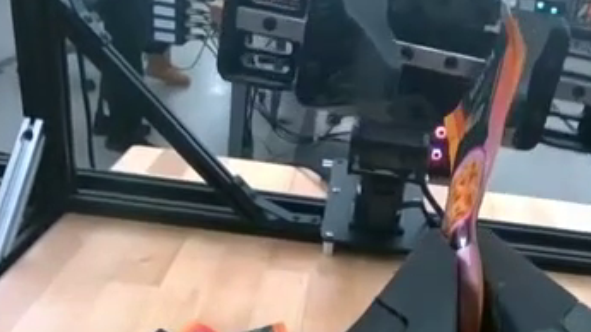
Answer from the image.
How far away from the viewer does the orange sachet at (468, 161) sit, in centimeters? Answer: About 10.5 centimeters.
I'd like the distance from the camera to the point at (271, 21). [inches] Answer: About 9.9 inches.
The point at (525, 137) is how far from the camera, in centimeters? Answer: About 23.6 centimeters.
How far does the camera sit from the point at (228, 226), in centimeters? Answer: About 66.1 centimeters.
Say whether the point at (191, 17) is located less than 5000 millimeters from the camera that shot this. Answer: Yes.
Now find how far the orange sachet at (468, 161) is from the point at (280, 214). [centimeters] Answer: About 54.7 centimeters.
